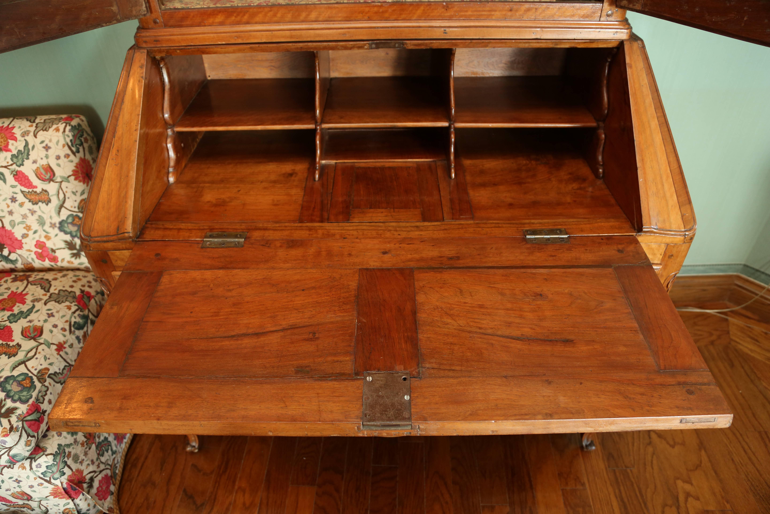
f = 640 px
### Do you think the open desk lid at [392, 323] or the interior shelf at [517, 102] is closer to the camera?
The open desk lid

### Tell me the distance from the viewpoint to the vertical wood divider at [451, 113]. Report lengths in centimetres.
122.0 centimetres

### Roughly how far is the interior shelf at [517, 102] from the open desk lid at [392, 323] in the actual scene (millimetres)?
573 millimetres

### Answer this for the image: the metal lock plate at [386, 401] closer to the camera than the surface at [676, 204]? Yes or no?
Yes

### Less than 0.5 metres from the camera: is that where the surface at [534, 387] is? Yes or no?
No

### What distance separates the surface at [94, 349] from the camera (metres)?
0.969 metres

